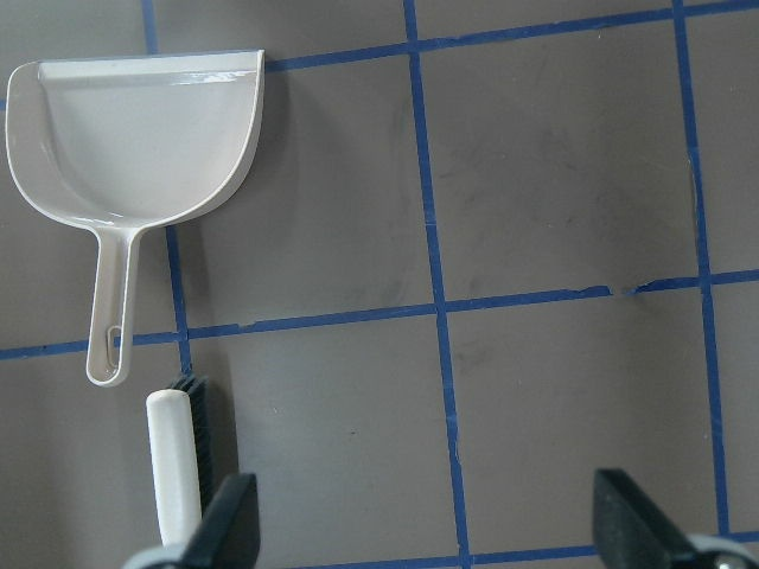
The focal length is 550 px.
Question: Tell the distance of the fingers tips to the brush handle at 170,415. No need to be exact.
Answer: Roughly 0.37 meters

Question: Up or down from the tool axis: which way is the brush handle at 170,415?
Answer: Down

